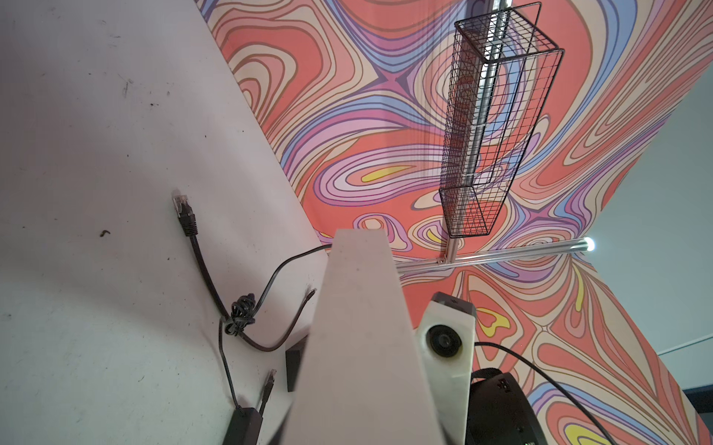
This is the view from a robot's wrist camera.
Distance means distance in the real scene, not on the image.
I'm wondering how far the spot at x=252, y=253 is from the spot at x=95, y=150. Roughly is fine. 24 cm.
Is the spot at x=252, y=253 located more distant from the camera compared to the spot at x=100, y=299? Yes.
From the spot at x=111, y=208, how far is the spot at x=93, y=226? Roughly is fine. 2 cm.
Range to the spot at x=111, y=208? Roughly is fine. 21 cm.
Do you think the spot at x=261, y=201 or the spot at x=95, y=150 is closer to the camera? The spot at x=95, y=150.
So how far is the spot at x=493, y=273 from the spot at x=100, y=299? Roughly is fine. 104 cm.
